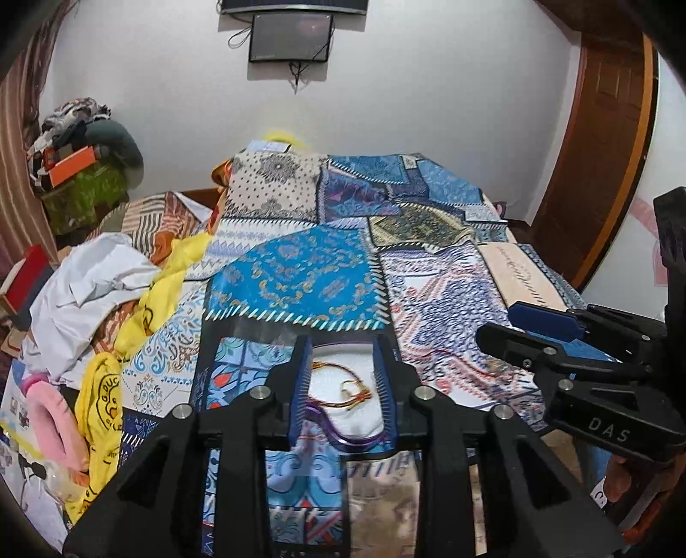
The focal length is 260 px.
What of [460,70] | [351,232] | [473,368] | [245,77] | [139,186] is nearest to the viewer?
[473,368]

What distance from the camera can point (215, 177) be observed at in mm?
689

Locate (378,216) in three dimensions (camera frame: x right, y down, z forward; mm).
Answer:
(73, -127, 540)

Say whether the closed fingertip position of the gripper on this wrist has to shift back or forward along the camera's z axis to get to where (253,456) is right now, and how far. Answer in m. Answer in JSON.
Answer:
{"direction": "back", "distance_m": 0.079}

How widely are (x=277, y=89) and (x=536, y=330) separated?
1.483 m

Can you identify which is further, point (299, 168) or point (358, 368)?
point (299, 168)

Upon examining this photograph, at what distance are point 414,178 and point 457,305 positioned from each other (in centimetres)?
61.2

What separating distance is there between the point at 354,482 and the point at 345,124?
5.022 feet

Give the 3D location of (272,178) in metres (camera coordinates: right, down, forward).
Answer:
(-0.170, -0.232, 0.578)

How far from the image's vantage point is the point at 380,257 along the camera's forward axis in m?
0.390

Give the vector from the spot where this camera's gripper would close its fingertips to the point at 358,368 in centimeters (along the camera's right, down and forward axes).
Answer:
(1.4, 5.0, 10.3)

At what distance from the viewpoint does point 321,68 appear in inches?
41.79

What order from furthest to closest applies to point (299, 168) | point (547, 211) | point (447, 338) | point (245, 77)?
point (547, 211) > point (245, 77) > point (299, 168) > point (447, 338)

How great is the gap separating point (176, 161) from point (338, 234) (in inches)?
53.81

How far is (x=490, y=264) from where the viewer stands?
393 millimetres

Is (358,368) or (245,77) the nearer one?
(358,368)

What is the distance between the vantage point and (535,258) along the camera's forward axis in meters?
0.435

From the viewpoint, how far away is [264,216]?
1.833 ft

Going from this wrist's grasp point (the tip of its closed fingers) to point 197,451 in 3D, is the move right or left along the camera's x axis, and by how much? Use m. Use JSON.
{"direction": "left", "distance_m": 0.042}

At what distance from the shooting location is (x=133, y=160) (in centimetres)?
106.8

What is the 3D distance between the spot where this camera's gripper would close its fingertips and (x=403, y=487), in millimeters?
124

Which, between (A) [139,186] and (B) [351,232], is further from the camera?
(A) [139,186]

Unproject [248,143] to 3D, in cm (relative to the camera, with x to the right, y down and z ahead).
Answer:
(-53.7, -74.9, 127.4)

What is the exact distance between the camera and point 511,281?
369mm

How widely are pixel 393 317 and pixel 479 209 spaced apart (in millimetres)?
579

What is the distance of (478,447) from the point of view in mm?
63

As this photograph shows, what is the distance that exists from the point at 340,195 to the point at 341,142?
90.8cm
